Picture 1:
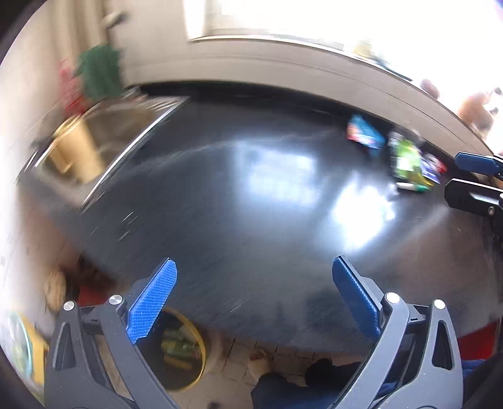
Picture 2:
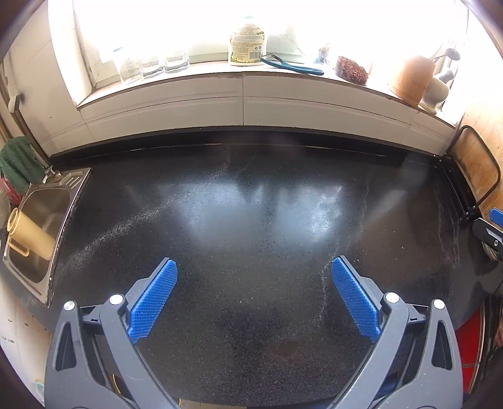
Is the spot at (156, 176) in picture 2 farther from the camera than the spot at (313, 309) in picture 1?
yes
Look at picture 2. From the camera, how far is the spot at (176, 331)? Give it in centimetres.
roughly 22.4 cm
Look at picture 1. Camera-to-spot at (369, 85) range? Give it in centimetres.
roughly 35.4 cm
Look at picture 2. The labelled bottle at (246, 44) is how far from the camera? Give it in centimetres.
roughly 27.8 cm
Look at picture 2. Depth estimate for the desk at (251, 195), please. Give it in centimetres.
roughly 36.0 cm
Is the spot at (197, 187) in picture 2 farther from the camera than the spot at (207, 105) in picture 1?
no
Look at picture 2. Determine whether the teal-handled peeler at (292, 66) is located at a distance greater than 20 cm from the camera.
yes
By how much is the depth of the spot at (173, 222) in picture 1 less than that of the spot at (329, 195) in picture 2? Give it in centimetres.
11.8 cm
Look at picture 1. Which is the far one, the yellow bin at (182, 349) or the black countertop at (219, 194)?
the yellow bin
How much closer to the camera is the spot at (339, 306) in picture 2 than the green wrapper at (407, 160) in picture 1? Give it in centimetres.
6.4 cm
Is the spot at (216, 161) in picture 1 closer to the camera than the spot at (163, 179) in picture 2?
yes
